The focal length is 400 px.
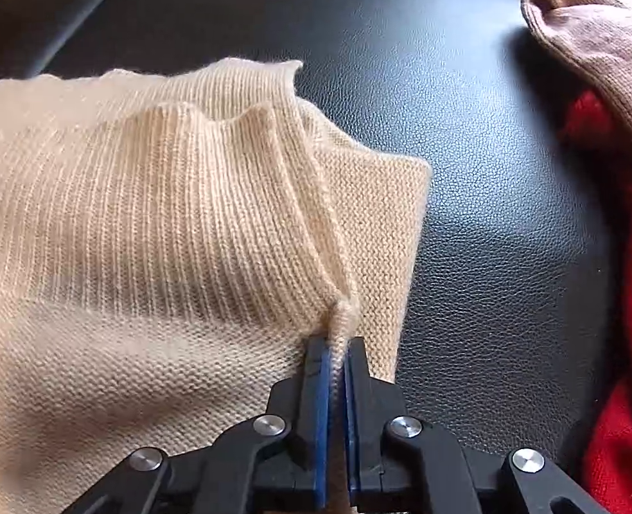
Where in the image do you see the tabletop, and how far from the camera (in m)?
(462, 63), 0.239 m

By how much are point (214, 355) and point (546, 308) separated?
143mm

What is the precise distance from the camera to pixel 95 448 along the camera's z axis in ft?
0.330

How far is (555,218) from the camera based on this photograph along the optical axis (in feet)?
0.596

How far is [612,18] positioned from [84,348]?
36.8cm

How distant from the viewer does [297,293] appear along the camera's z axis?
12.6cm

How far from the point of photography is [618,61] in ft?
0.573

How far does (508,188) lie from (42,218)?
8.57 inches

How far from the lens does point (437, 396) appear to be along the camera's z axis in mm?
140

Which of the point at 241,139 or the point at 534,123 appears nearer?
the point at 241,139

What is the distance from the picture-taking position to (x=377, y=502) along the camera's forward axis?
6.6cm

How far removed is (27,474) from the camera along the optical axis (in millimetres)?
94

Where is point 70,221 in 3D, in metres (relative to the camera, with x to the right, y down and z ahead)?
(-0.093, -0.012, 0.128)

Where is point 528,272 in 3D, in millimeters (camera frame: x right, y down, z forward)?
(99, 8, 166)

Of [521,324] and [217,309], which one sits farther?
[521,324]

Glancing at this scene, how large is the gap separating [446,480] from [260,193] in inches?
4.30

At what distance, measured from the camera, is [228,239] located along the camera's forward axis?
12.9 centimetres
